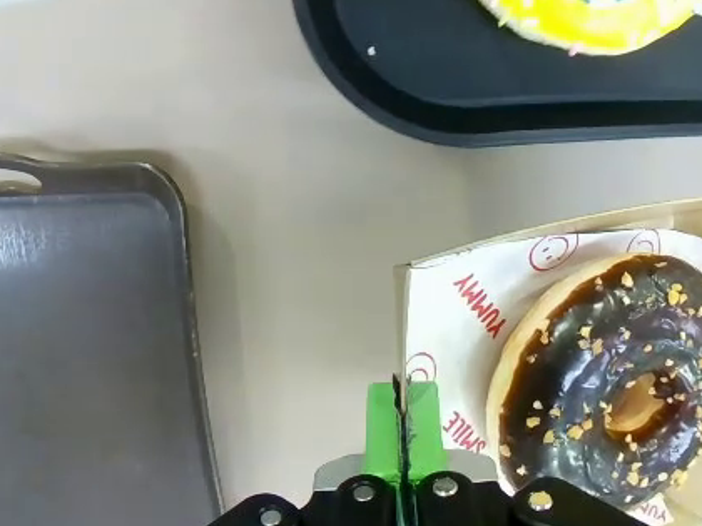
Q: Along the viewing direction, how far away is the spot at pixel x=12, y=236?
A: 35.3cm
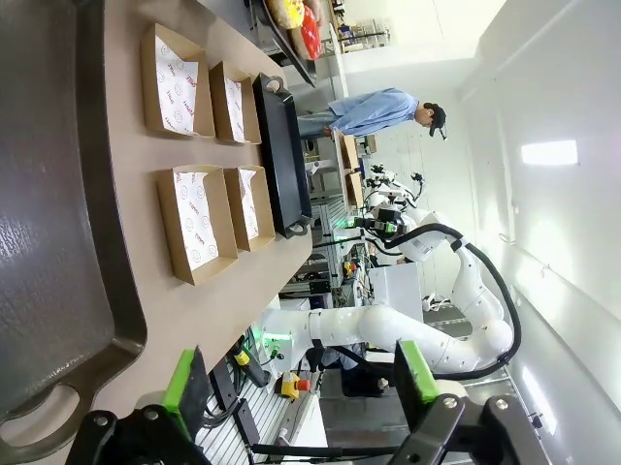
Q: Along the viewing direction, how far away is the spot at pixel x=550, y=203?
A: 266.6cm
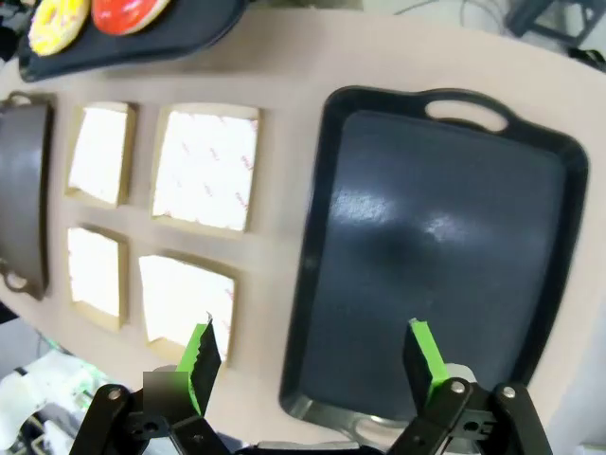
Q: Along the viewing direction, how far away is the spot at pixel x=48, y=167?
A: 48.5cm
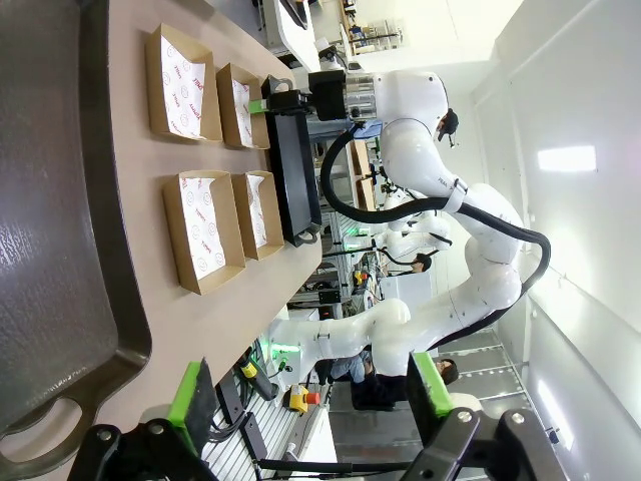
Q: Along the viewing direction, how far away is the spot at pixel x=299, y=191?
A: 91.9cm
